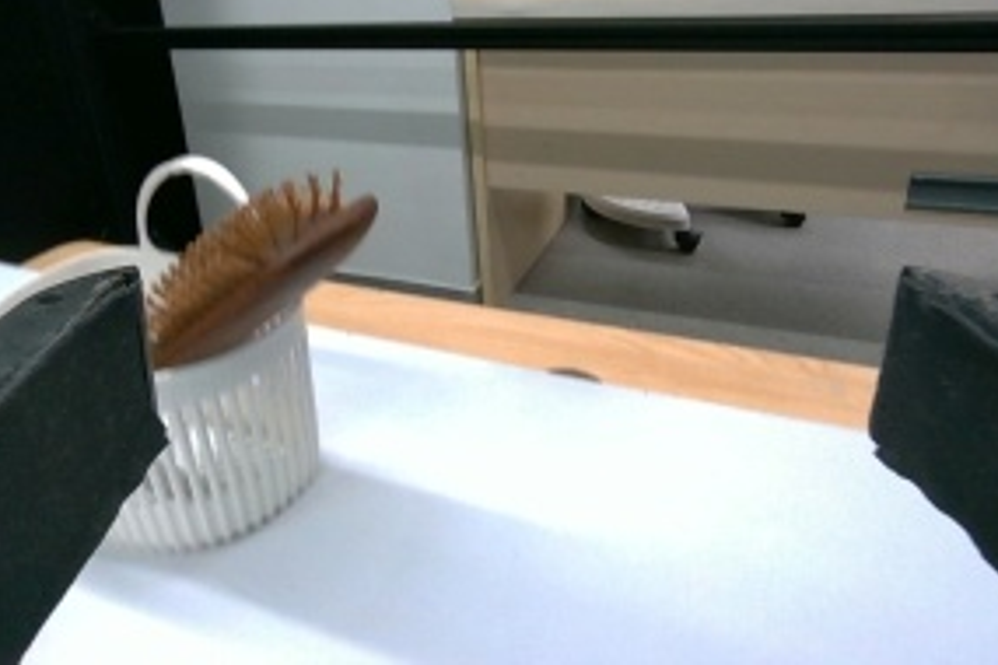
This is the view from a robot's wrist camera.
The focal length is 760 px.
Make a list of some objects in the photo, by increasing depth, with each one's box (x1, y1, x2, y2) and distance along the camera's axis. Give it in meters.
1. brown wooden hairbrush: [147, 175, 378, 368], 0.280 m
2. office chair: [581, 196, 805, 256], 1.991 m

